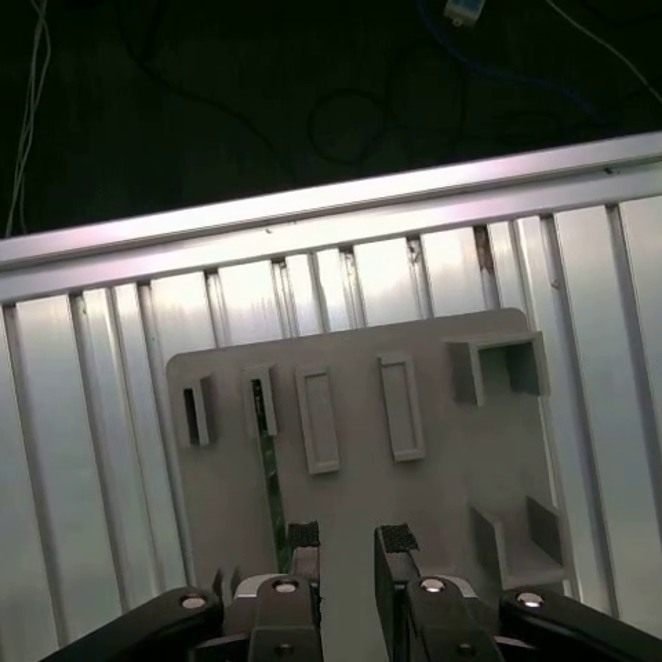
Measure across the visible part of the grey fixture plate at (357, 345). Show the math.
True span ≈ 20.7 cm
Edges: (186, 518), (546, 470)
Apparent span = √((546 - 186)² + (518 - 470)²) = 363 px
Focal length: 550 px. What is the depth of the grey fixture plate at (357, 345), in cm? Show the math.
Distance = focal length × true span / apparent span = 550 × 20.7 / 363 = 31.4 cm
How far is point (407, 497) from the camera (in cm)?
30.9
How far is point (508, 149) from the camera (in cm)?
113.8
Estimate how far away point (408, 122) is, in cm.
113.5
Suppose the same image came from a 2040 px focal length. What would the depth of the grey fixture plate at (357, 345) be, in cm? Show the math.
Distance = focal length × true span / apparent span = 2040 × 20.7 / 363 = 116.3 cm
